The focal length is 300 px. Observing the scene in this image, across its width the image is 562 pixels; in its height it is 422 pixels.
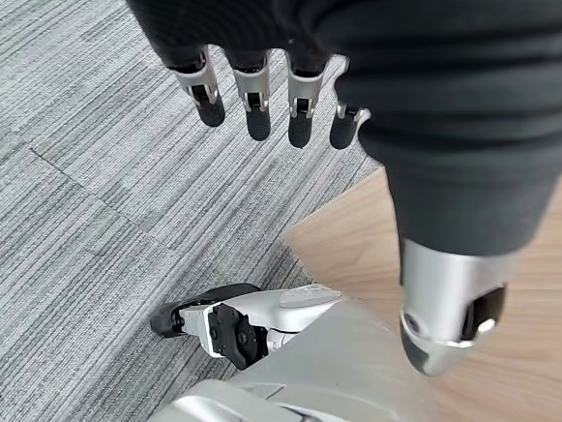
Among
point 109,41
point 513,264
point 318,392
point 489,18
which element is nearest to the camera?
point 489,18

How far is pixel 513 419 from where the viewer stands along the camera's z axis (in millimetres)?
275

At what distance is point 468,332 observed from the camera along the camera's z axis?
75mm

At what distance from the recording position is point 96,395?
0.471 meters

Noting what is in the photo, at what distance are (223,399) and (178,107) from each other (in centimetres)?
63.1

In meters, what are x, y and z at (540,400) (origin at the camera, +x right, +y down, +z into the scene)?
(0.206, 0.150, 0.235)

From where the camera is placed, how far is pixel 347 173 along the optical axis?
2.248ft

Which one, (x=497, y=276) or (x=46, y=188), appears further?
(x=46, y=188)

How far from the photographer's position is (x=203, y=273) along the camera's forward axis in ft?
1.819

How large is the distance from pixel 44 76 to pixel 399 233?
740mm

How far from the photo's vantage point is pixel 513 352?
23.3 cm

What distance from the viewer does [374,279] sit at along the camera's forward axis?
35.8 centimetres

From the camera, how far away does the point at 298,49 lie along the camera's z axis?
83 mm

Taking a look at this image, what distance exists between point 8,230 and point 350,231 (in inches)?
21.87

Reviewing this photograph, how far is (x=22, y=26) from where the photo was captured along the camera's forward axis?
23.38 inches

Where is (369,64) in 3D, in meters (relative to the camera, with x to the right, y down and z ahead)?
(0.016, -0.026, 0.054)

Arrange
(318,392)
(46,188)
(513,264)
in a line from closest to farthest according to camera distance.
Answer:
(513,264), (318,392), (46,188)

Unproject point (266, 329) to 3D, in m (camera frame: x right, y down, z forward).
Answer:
(-0.015, 0.124, 0.312)

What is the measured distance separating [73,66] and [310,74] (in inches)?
25.55

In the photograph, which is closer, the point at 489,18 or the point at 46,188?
the point at 489,18

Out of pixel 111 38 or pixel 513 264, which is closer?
pixel 513 264

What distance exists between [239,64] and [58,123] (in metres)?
0.583

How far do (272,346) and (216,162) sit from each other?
0.413m
